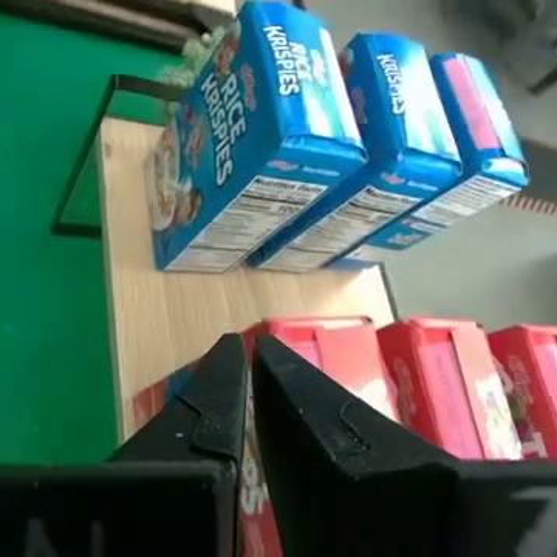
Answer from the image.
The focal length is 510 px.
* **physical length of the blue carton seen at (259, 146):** 0.130m
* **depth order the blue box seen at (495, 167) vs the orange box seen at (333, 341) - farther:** the blue box
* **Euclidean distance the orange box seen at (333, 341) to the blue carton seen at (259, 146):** 0.082m
